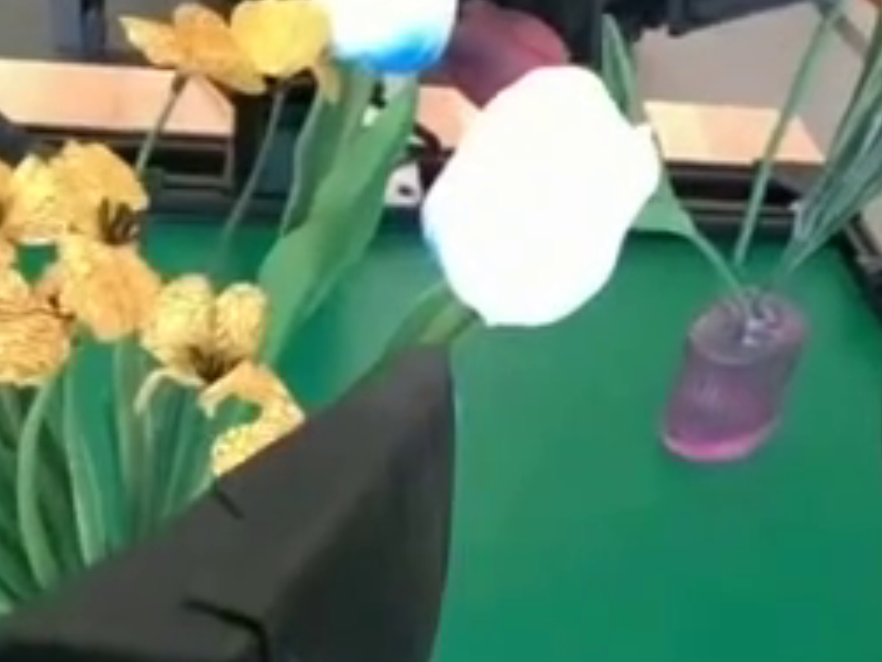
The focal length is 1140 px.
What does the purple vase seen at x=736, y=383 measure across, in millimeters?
Something like 53 mm.
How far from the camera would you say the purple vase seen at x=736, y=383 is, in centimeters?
About 54.4 cm.
